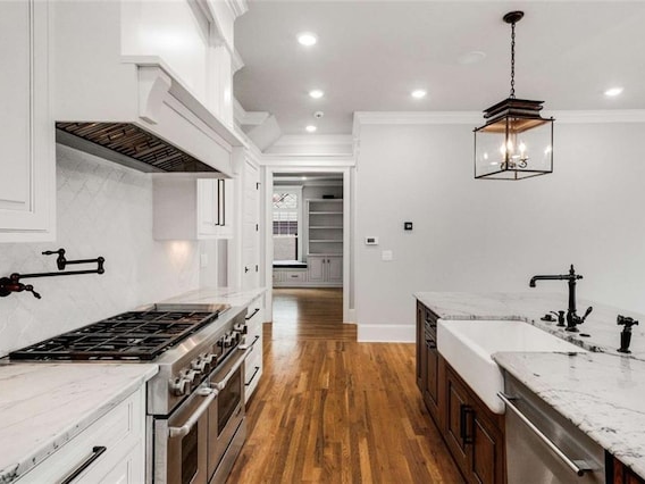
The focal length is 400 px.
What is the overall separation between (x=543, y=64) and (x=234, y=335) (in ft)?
11.5

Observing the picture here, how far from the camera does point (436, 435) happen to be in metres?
2.63

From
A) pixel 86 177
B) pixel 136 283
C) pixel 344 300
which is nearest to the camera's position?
pixel 86 177

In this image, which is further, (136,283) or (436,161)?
(436,161)

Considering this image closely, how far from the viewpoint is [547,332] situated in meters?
2.03

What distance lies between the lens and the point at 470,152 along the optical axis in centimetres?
494

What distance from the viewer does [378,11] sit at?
106 inches

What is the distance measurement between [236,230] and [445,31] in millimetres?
2874

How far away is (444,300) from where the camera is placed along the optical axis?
289 cm

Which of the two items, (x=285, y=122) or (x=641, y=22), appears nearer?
(x=641, y=22)

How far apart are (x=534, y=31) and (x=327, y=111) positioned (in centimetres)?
247

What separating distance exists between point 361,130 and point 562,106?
2391 millimetres

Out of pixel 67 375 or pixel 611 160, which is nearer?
pixel 67 375

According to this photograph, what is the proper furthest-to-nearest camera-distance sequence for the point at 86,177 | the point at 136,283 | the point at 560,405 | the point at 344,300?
the point at 344,300 > the point at 136,283 > the point at 86,177 > the point at 560,405

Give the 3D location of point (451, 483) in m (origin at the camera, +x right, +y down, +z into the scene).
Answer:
(0.70, 1.31, 2.13)

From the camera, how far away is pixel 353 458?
238 cm

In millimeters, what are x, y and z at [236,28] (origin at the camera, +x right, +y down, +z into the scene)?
(-631, -1573, 2947)

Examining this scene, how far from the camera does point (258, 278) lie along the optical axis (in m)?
5.75

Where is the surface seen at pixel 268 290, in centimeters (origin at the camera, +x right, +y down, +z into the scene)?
(-81, 73, 603)

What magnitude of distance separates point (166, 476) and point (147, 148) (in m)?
1.28

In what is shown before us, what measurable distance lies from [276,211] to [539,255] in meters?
6.98

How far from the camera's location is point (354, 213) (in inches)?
224

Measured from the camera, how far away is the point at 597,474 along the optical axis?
96 centimetres
